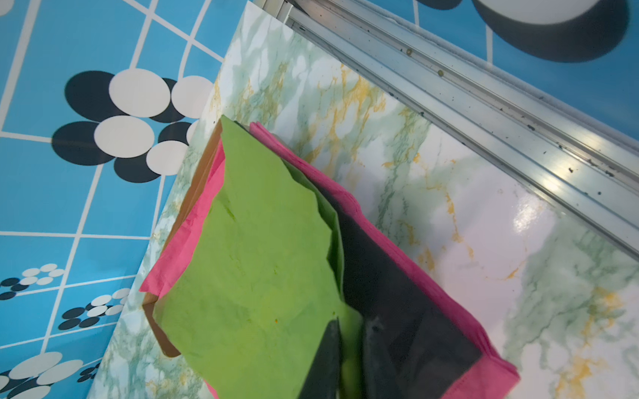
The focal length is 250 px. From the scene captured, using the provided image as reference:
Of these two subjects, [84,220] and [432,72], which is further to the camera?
[84,220]

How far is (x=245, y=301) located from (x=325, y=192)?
10.9cm

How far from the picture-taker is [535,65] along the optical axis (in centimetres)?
14.3

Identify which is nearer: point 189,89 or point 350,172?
point 350,172

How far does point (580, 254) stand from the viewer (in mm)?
119

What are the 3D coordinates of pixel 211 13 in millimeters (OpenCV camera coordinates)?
(-122, -201, 296)

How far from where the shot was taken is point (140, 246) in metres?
0.450

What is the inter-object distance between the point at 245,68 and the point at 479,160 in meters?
0.255

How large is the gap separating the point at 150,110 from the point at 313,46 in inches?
8.80

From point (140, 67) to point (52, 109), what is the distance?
0.087m

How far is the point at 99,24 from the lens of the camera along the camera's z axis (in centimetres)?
25.8

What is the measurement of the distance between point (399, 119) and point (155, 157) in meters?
0.339

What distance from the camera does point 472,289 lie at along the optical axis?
0.491ft

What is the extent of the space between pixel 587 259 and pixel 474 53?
155 mm

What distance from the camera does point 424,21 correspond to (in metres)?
0.197

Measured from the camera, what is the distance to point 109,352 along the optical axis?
0.491 m

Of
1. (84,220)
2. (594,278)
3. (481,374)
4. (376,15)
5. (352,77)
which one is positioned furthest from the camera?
(84,220)

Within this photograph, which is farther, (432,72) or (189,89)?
(189,89)

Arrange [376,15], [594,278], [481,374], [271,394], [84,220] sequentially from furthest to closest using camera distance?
[84,220], [376,15], [271,394], [594,278], [481,374]

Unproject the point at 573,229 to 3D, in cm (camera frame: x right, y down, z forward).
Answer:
(13.8, 1.5, 12.1)

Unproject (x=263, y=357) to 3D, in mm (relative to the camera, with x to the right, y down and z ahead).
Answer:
(-37, 102, 183)

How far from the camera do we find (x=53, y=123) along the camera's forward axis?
0.948 feet

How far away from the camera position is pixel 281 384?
0.167 m
